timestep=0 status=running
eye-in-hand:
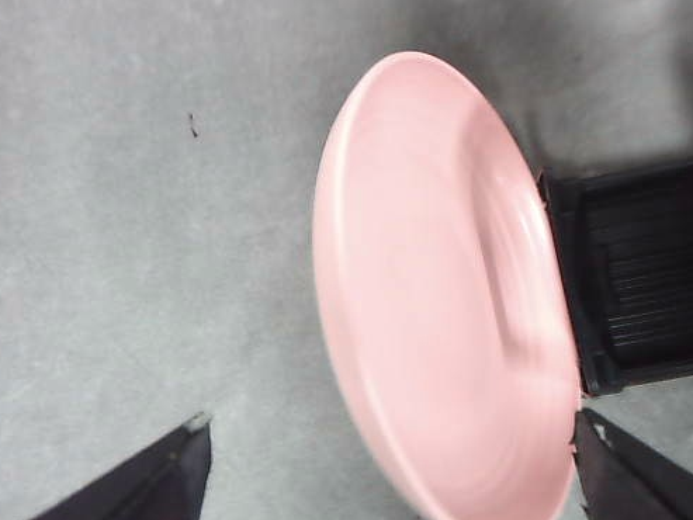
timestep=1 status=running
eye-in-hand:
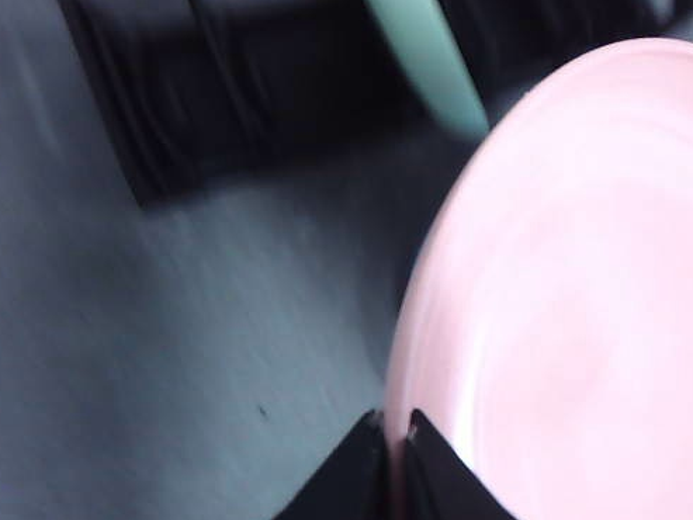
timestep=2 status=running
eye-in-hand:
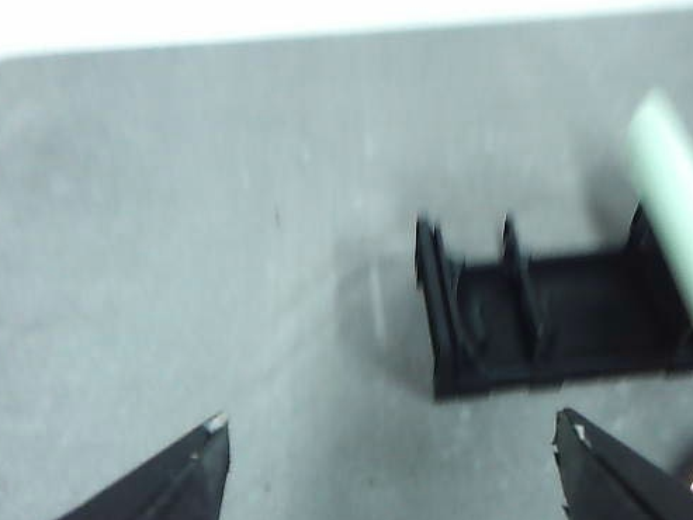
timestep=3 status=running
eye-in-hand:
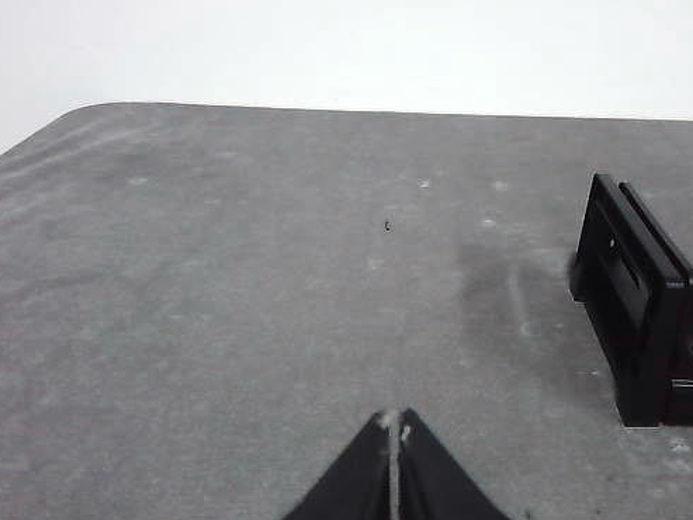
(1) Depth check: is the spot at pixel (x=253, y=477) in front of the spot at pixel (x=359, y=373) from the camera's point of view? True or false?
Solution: True.
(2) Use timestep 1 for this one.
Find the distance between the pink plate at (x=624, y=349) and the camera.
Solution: 18.3 cm.
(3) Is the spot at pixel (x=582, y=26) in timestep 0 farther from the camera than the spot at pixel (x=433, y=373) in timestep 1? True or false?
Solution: True.
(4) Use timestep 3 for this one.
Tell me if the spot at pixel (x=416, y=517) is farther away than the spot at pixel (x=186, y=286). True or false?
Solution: False.
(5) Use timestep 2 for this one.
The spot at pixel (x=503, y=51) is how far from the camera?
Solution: 72.5 cm.
